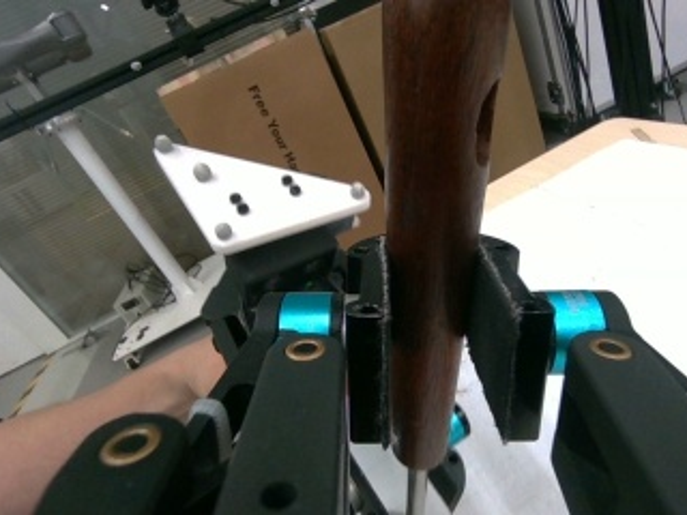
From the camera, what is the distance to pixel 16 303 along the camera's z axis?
2.820 meters

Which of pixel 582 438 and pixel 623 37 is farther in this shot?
pixel 623 37

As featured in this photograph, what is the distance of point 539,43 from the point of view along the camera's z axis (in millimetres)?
1956

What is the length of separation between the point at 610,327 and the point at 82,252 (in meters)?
3.081

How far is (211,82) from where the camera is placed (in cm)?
178.7

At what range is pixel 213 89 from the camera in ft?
5.892

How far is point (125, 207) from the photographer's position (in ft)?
7.085

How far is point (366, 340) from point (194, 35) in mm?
1180

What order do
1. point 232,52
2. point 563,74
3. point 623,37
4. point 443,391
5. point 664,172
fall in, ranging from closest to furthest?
point 443,391 < point 664,172 < point 623,37 < point 232,52 < point 563,74

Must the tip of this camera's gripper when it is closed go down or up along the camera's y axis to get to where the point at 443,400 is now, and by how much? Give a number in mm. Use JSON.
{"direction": "down", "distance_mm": 27}

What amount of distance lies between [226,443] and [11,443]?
35.5 centimetres

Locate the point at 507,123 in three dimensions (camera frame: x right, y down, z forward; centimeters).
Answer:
(73.4, -59.9, 202.5)

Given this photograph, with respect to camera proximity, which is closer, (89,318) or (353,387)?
(353,387)

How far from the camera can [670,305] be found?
322 millimetres

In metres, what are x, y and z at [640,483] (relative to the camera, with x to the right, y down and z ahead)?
(0.031, 0.023, 0.046)

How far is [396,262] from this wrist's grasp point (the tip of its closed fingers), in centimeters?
2.3

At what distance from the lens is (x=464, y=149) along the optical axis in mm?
74

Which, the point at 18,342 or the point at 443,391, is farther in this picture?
the point at 18,342

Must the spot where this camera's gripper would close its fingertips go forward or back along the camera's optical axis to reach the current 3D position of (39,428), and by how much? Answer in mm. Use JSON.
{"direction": "forward", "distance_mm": 223}

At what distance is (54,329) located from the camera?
9.566 ft

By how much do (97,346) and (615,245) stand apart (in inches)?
110.56

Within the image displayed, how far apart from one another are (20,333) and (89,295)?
467 mm

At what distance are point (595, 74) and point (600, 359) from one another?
2199mm

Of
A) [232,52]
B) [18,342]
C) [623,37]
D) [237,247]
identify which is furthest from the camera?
[18,342]

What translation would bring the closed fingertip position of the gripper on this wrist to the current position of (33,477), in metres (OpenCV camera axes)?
(-0.222, 0.139, 0.212)

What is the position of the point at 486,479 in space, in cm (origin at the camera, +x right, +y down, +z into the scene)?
(8.8, 13.7, 28.1)

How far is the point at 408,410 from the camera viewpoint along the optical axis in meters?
0.112
